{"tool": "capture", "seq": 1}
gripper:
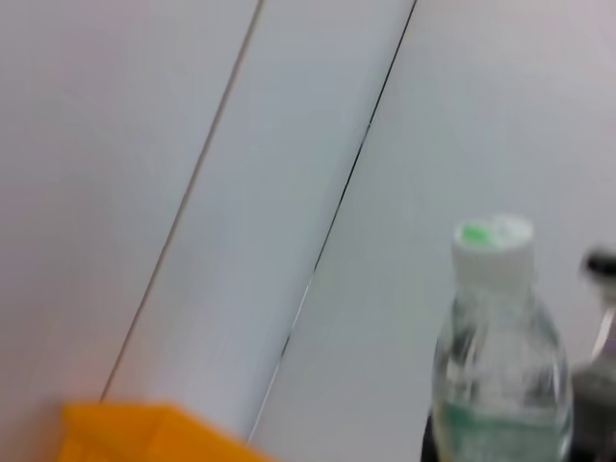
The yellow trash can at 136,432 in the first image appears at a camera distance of 0.555 metres.
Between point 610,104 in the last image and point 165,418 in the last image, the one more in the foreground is point 165,418 in the last image.
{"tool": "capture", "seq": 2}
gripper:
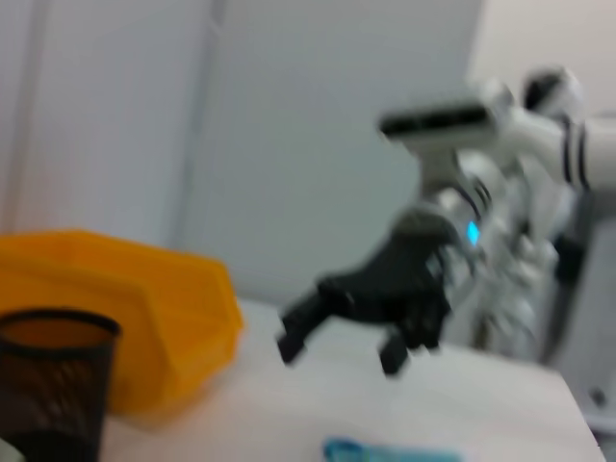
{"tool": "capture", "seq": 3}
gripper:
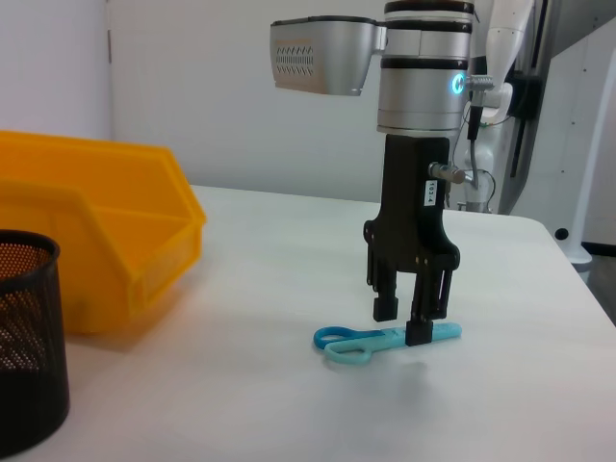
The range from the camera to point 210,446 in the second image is 0.470 metres.
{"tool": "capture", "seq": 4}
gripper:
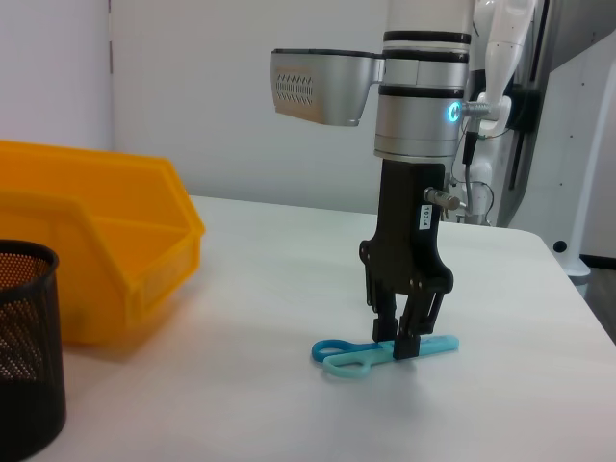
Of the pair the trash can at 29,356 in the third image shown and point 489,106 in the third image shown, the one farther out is point 489,106 in the third image shown.
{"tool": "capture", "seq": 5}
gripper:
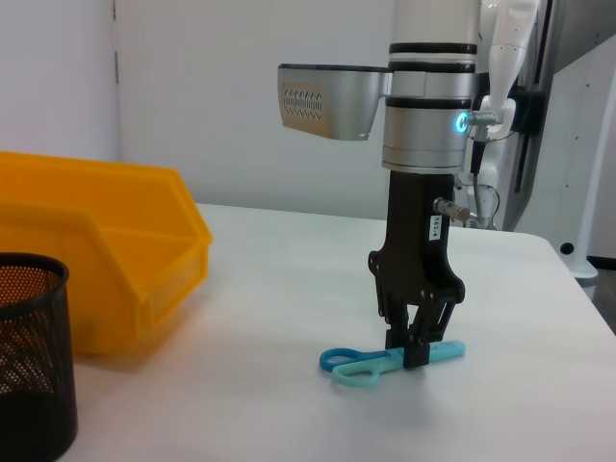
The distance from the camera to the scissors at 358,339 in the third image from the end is 0.443 metres.
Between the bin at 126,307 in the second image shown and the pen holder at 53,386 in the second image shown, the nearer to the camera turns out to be the pen holder.
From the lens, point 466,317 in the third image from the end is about 0.505 metres away.
